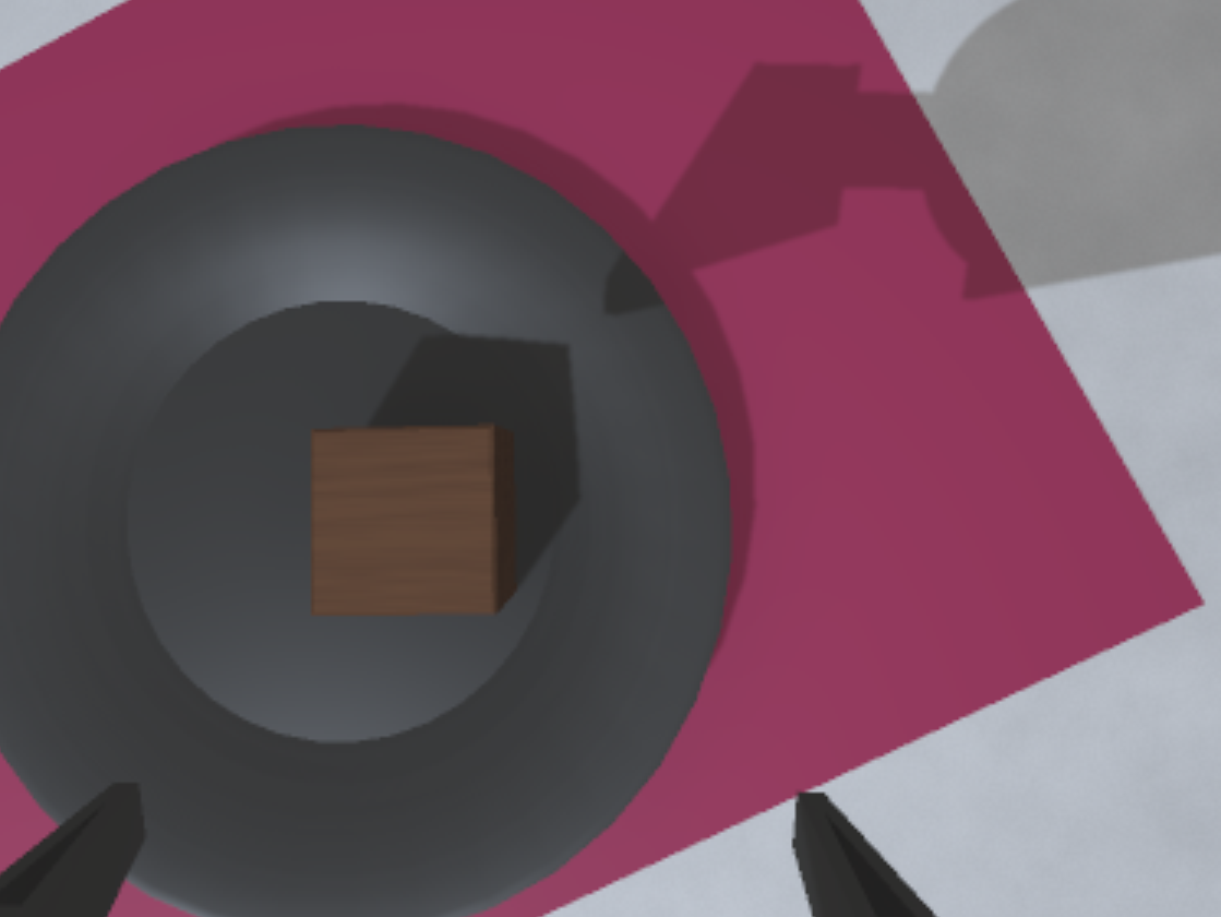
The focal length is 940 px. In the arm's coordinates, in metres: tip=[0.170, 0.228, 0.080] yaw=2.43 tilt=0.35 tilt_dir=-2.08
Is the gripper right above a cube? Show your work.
Cube: at (414, 522)
Where the gripper would land: (549, 628)
Error right in the picture ≈ -0.028 m
Error up in the picture ≈ 0.030 m
Picture right, in the arm's axes = (cos(yaw), sin(yaw)) = (cos(2.43), sin(2.43)) = (-0.757, 0.653)
Picture up, in the arm's axes = (-sin(yaw), cos(yaw)) = (-0.653, -0.757)
Move = error right * picture right + error up * picture up = -0.028 * (-0.757, 0.653) + 0.030 * (-0.653, -0.757) = (0.002, -0.041) m
Goal = tip + move = (0.170, 0.228) + (0.002, -0.041) = (0.172, 0.187) m
Distance to move = sqrt(0.002^2 + (-0.041)^2) = 0.041 m
Lined up (within 0.02 m)? 0.041 >= 0.02, so no
